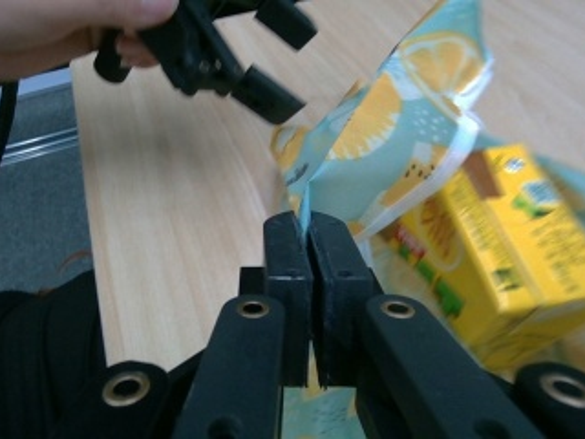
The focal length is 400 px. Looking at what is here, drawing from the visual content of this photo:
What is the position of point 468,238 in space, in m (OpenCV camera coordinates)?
(0.056, 0.006, 0.131)

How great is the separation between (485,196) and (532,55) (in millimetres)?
325

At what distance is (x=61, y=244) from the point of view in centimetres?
96.8

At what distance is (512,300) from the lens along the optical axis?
4.68 inches

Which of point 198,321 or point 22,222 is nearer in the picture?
point 198,321

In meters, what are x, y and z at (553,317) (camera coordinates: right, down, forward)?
(0.080, 0.030, 0.128)

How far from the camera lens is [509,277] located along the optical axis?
0.403ft

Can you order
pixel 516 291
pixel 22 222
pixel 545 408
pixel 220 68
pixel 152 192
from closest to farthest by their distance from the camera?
pixel 545 408, pixel 516 291, pixel 220 68, pixel 152 192, pixel 22 222

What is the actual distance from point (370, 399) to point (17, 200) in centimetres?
125.7

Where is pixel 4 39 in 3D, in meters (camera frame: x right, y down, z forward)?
(-0.146, -0.092, 0.191)

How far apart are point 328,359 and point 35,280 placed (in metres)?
1.04

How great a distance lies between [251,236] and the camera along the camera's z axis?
260 mm

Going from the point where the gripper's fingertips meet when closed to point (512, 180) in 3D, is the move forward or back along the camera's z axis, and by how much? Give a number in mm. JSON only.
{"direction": "forward", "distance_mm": 32}

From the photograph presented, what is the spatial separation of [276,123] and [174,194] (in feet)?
0.32

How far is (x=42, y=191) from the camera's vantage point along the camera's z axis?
1073 mm

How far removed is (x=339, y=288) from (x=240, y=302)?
19 millimetres

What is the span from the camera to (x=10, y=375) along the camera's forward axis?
262mm

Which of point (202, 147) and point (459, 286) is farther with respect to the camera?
point (202, 147)

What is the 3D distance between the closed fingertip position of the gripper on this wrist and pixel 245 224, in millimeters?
156

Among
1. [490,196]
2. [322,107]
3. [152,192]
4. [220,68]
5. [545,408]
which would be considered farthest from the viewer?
[322,107]

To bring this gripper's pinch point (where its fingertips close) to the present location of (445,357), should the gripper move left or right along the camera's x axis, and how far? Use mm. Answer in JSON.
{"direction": "right", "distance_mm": 21}

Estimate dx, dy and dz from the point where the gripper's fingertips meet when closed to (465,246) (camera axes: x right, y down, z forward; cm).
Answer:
(5.4, 0.2, 2.0)

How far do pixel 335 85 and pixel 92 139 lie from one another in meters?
0.21

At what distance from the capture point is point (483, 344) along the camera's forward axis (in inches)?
5.50

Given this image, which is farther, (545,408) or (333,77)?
(333,77)

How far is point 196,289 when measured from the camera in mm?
237

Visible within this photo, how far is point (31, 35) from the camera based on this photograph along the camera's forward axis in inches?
7.59
